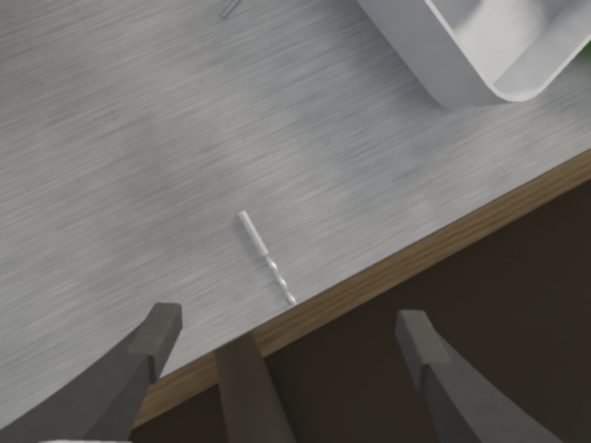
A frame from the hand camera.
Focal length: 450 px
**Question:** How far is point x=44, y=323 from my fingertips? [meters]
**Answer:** The straight-line distance between the gripper tips and point x=44, y=323 is 0.159 metres.

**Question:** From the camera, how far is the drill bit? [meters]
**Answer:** The z-distance from the camera to the drill bit is 0.264 metres.

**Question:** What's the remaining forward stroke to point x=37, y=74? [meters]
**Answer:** Along the gripper's pointing direction, point x=37, y=74 lies ahead of the fingertips by 0.093 metres.

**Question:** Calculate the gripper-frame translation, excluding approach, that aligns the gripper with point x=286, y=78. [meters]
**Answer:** Pointing the fingers straight at point x=286, y=78 calls for a shift of 0.003 metres to the left and 0.083 metres up.

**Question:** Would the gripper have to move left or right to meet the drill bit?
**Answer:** With the gripper as reference, the drill bit sits to the left.

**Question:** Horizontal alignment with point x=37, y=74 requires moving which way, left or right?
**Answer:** Relative to the end effector, point x=37, y=74 falls on the left.

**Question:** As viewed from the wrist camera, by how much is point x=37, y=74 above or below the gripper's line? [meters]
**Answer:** Seen from the wrist camera, point x=37, y=74 sits off the gripper axis vertically, at 0.085 metres up.

